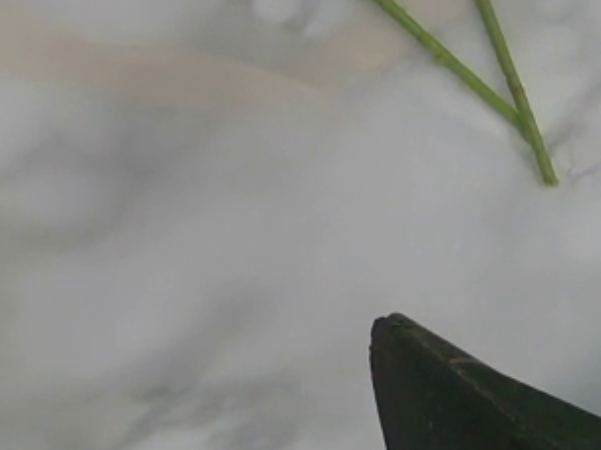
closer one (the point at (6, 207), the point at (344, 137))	the point at (6, 207)
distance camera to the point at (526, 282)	0.37 m
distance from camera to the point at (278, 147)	0.32 m
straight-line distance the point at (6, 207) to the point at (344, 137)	0.14 m
